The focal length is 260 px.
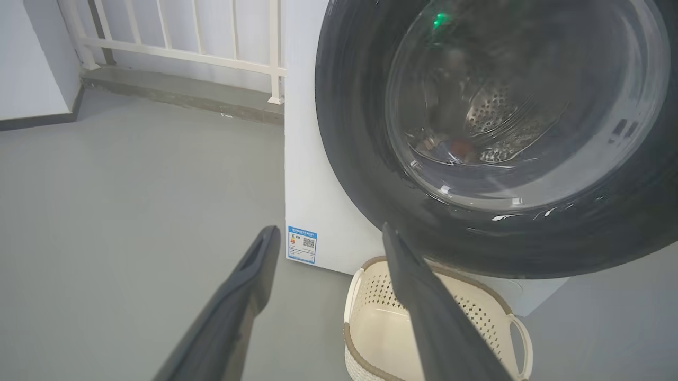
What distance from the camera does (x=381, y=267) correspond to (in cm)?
49.6

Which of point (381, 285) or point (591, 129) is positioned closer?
point (591, 129)

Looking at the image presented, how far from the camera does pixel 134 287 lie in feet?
1.698

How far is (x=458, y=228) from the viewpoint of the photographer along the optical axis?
412 mm

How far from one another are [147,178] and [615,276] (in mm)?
1428

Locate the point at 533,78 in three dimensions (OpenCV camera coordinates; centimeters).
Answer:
(25.8, -14.1, 33.4)

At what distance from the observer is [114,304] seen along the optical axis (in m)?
0.486

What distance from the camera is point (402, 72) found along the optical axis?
1.141 feet

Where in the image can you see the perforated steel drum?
(492, 111)

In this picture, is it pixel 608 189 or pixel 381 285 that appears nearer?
pixel 608 189

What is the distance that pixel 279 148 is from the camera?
1.022m

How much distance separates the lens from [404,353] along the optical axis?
48.0 cm

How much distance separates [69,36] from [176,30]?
531 millimetres

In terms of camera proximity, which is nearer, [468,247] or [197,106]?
[468,247]

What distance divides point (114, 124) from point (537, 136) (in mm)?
1407

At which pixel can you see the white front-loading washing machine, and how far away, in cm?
(310, 185), 46.8 cm

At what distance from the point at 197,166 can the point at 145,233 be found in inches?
11.83

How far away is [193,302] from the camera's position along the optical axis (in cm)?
50.9

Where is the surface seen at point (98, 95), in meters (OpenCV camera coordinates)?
(-1.162, -0.432, 1.205)
